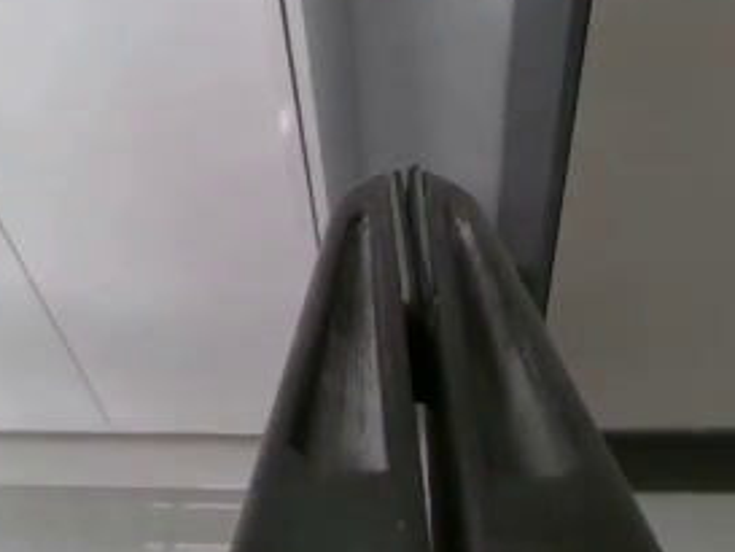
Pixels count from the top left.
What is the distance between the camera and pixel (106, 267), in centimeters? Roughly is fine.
That's 81 centimeters.
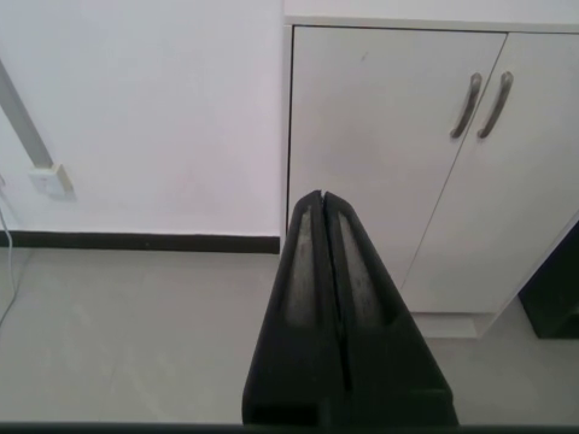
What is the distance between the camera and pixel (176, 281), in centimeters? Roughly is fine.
That's 120 centimeters.
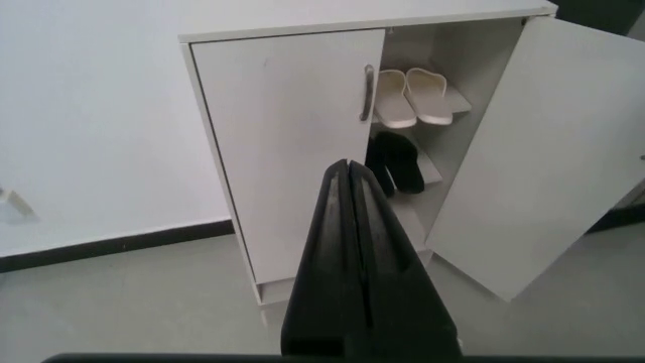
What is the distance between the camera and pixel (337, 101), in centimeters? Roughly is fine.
That's 52 centimeters.
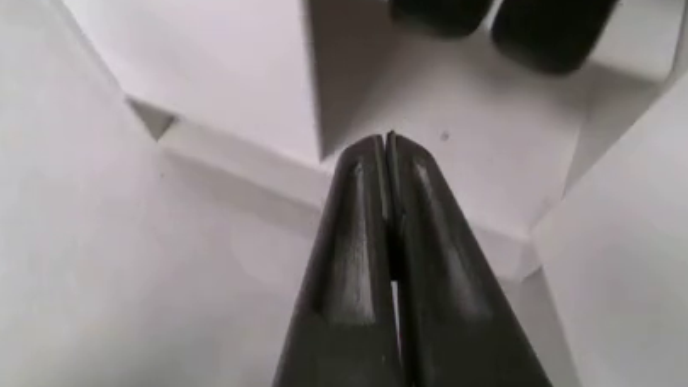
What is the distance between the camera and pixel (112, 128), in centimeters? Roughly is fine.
That's 92 centimeters.
